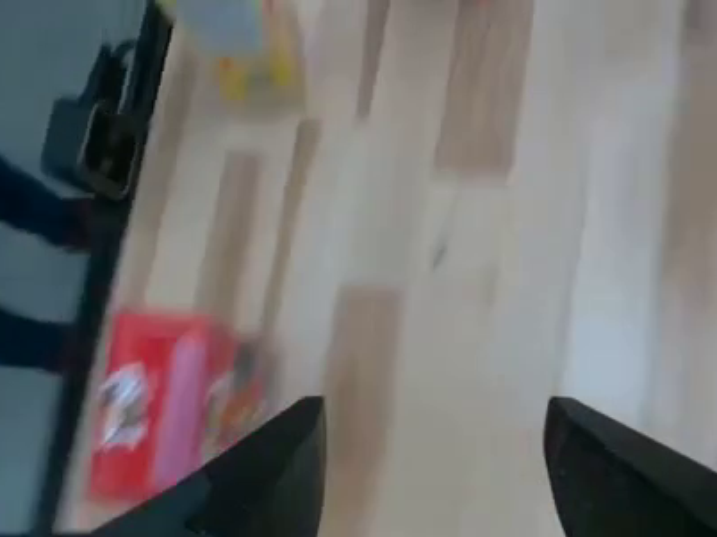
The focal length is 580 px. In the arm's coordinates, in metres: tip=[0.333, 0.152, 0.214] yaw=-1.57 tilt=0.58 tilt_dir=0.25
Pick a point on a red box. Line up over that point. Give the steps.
Red box: pixel (163, 429)
Where the gripper would land: (463, 435)
Error right in the picture ≈ -0.107 m
Error up in the picture ≈ 0.001 m
Picture right, in the arm's axes = (cos(yaw), sin(yaw)) = (cos(-1.57), sin(-1.57)) = (0.001, -1.000)
Picture up, in the arm's axes = (-sin(yaw), cos(yaw)) = (1.000, 0.001)
Move = error right × picture right + error up × picture up = -0.107 × (0.001, -1.000) + 0.001 × (1.000, 0.001) = (0.001, 0.107) m
Goal = tip + move = (0.333, 0.152) + (0.001, 0.107) = (0.334, 0.259) m
Length of the move = √(0.001² + 0.107²) = 0.107 m
Already lined up (within 0.02 m)? 0.107 ≥ 0.02, so no
